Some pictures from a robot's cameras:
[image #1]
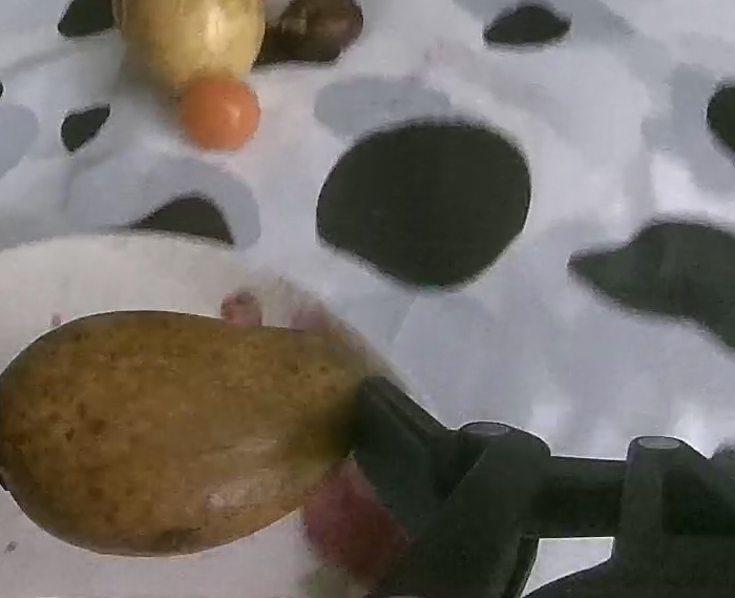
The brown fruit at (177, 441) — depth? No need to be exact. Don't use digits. one hundred twenty millimetres
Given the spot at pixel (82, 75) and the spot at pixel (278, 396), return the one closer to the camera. the spot at pixel (278, 396)
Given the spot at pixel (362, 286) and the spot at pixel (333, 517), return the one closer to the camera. the spot at pixel (333, 517)
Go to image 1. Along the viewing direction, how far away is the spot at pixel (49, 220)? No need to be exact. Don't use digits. two hundred sixty-two millimetres
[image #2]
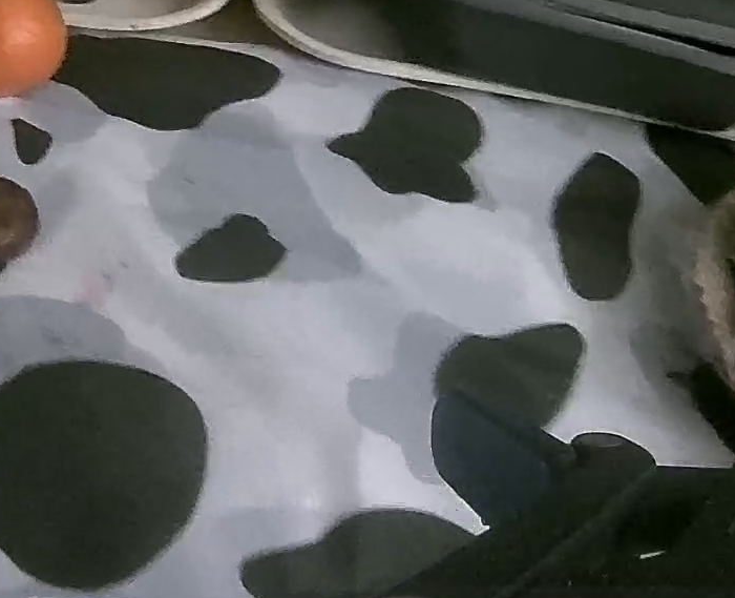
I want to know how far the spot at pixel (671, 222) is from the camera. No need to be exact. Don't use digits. three hundred thirty-five millimetres
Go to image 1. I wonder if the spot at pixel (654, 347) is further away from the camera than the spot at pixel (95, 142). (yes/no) no
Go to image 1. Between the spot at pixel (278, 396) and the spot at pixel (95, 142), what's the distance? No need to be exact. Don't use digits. one hundred ninety-two millimetres
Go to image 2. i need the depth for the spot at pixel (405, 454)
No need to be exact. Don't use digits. two hundred thirty-five millimetres
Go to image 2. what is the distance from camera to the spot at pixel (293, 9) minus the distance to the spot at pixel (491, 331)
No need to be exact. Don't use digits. ninety-three millimetres
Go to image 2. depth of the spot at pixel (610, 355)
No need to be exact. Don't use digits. two hundred eighty millimetres
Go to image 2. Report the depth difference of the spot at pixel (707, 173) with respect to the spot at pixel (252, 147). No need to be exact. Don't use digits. sixty-seven millimetres
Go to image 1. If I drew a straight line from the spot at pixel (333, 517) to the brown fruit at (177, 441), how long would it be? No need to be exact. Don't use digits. eighty-six millimetres
